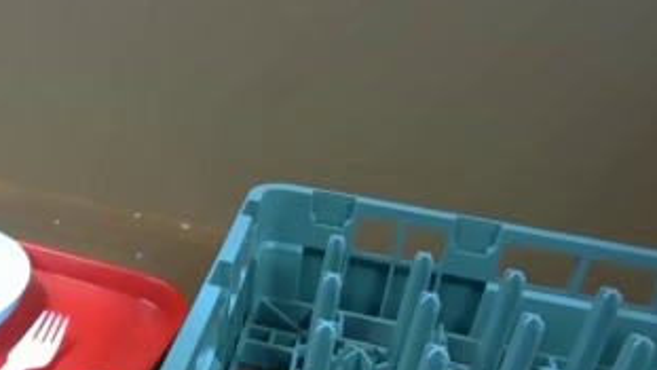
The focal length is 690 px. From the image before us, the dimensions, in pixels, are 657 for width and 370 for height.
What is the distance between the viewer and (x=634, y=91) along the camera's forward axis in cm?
57.3

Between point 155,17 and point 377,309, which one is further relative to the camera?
point 155,17

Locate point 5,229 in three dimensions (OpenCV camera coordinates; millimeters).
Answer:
(-280, 37, 556)

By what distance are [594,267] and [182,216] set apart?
1.134ft

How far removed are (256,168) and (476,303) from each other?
23.2 centimetres

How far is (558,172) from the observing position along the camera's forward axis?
596mm

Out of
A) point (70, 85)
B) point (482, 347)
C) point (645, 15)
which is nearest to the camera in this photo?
point (482, 347)

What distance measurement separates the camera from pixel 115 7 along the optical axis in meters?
0.589

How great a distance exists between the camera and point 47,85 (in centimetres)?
61.7

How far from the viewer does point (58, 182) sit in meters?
0.644

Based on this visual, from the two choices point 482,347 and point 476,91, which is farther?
point 476,91

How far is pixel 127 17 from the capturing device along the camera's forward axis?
591 millimetres

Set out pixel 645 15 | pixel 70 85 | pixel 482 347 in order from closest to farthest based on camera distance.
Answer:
pixel 482 347, pixel 645 15, pixel 70 85

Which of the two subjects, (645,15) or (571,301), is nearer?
(571,301)

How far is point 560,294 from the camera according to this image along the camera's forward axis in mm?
489

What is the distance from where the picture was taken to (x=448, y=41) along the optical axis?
57.3 centimetres

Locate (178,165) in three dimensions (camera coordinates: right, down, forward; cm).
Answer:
(-14.0, -1.8, 62.6)

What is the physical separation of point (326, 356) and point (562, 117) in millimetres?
320

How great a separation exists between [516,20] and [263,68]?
0.198 m

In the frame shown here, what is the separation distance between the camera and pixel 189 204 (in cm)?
63.7

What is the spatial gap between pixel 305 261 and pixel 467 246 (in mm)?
107

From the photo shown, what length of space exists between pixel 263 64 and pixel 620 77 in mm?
271

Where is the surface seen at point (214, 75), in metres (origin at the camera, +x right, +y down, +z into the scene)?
(-0.101, -0.096, 0.598)
